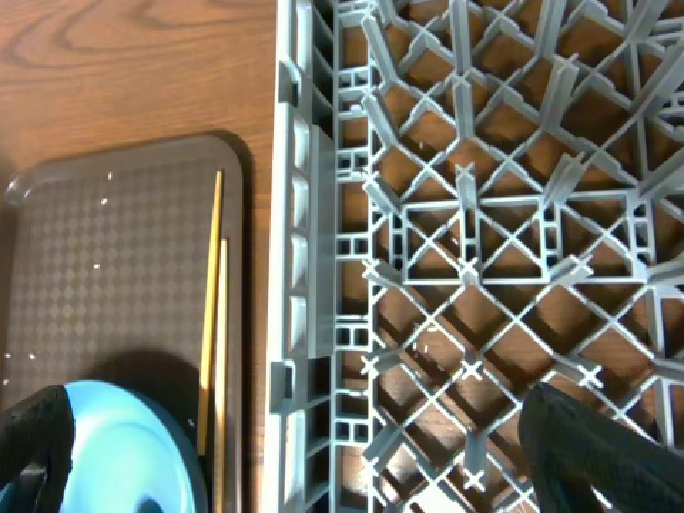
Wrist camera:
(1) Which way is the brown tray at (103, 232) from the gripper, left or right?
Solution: left
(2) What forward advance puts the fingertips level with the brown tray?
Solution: 346 mm
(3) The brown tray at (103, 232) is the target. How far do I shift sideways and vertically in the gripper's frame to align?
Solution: left by 196 mm, down by 97 mm
